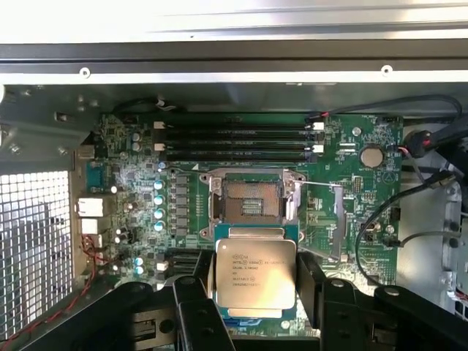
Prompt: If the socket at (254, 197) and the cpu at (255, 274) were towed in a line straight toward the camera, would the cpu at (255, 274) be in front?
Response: Yes

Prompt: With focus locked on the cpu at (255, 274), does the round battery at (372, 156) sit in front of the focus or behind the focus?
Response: Behind the focus

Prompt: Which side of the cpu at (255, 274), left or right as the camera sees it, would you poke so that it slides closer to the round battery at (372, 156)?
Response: Left

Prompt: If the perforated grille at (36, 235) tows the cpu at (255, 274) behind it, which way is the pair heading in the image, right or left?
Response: Left

